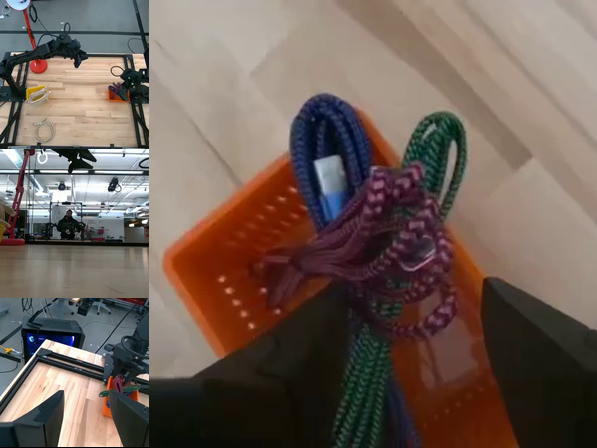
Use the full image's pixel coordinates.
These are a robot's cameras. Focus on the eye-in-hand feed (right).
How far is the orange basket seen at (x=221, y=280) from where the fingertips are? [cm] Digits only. 12.7
